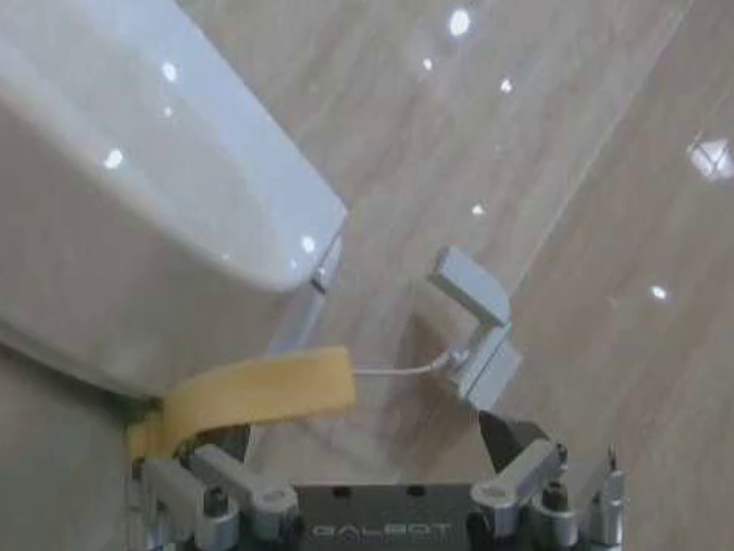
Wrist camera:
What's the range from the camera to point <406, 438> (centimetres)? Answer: Approx. 83.9 cm
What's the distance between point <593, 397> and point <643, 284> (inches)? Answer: Approx. 5.2 in
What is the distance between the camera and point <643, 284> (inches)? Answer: Approx. 24.3 in
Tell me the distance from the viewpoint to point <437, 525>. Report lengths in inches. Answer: Approx. 5.1 in
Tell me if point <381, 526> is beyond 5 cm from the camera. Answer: Yes
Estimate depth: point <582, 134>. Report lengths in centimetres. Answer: Approx. 95.9 cm
